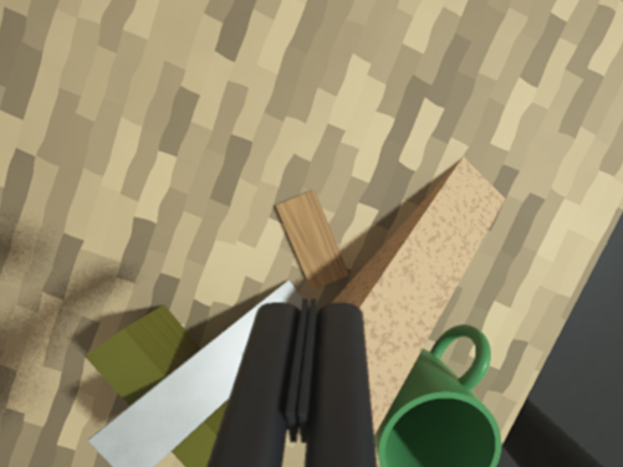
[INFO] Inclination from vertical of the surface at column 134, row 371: 90°
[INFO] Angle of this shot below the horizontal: 86°
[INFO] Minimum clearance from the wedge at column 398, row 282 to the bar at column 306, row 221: 0.6 cm
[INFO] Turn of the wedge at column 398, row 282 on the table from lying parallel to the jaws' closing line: 49°
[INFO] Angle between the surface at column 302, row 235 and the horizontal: 0°
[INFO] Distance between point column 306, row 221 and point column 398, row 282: 9.2 cm
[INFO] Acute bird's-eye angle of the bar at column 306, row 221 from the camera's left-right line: 68°
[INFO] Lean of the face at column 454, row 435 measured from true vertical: 3°
